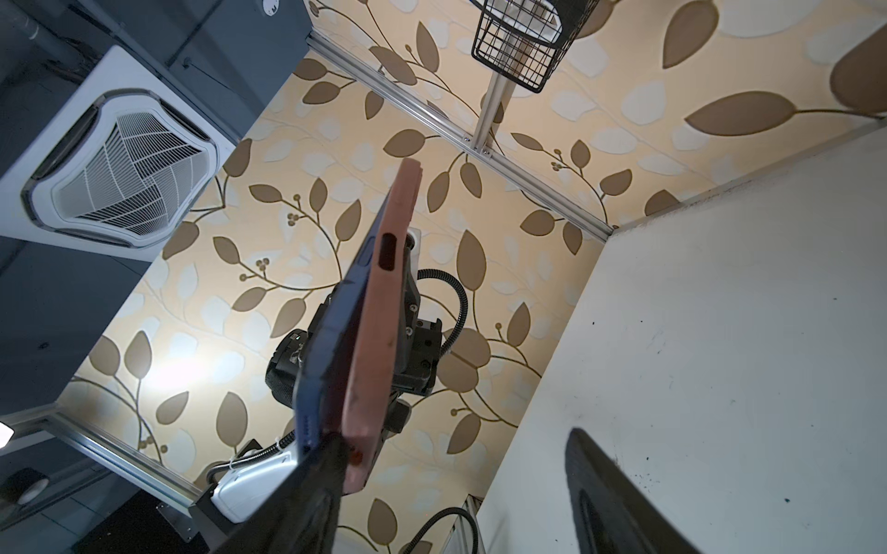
Q: Where does the pink case @ (379, 312) sit, left or right, with respect to the gripper?
A: left
Q: How far ahead of your fingertips is the pink case @ (379, 312), counting only the way the gripper faces (centimetres)?
A: 2.1
Q: In this wrist-cam shot, should you move up or down to point straight at the pink case @ (379, 312)?
A: up
